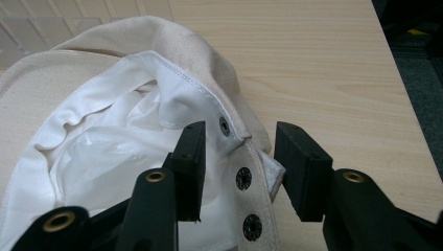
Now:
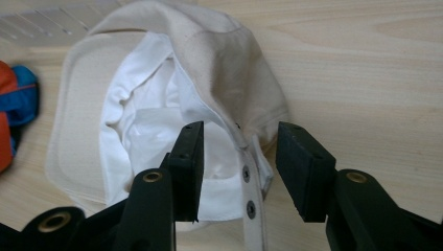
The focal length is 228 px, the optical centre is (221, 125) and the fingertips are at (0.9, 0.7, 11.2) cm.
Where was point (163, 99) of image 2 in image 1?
[123, 122]
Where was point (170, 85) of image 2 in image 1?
[135, 110]
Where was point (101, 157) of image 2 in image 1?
[7, 192]
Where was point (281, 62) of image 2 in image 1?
[256, 105]
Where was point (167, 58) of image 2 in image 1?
[136, 89]
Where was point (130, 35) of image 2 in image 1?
[102, 56]
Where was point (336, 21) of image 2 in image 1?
[304, 79]
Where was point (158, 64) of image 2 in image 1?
[124, 93]
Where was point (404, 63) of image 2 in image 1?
[365, 114]
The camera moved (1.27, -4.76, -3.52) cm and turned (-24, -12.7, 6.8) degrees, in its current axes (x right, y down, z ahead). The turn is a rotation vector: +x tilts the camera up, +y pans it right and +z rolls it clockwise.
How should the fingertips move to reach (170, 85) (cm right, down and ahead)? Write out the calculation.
In image 1: (135, 110)
Lens distortion: small
With the camera's turn undone = (135, 110) rotated by (24, 12.7, -6.8) degrees = (176, 18)
Parallax in y = 18 - 85 = -67 px
Pixels from centre = 18 - 125 = -107 px
Depth = (focal length * move down - pixels from centre * move ahead) / parallax = (228 * (-4.76) - (-107) * (-3.52)) / (-67) = (-1085.28 - 376.64) / (-67) = -1461.92 / (-67) = 21.8 cm
Right of the camera = (x - centre x) * depth / focal length = (170 - 221) * 21.8 / 228 = -4.9 cm
Down from the camera = (y - centre y) * depth / focal length = (85 - 125) * 21.8 / 228 = -3.8 cm
Offset = (right, down, depth) - fingertips = (-4.9, -3.8, 21.8) - (0.9, 0.7, 11.2) = (-5.8, -4.5, 10.6) cm
Between the fingers? no
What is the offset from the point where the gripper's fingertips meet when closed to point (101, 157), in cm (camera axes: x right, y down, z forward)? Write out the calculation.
In image 1: (7, 192)
Lens distortion: small
With the camera's turn undone = (7, 192) rotated by (24, 12.7, -6.8) degrees = (96, 109)
Parallax in y = 109 - 157 = -48 px
Pixels from centre = 109 - 125 = -16 px
Depth = (focal length * move down - pixels from centre * move ahead) / parallax = (228 * (-4.76) - (-16) * (-3.52)) / (-48) = (-1085.28 - 56.32) / (-48) = -1141.6 / (-48) = 23.8 cm
Right of the camera = (x - centre x) * depth / focal length = (101 - 221) * 23.8 / 228 = -12.5 cm
Down from the camera = (y - centre y) * depth / focal length = (157 - 125) * 23.8 / 228 = 3.3 cm
Offset = (right, down, depth) - fingertips = (-12.5, 3.3, 23.8) - (0.9, 0.7, 11.2) = (-13.4, 2.6, 12.6) cm
Between the fingers? no
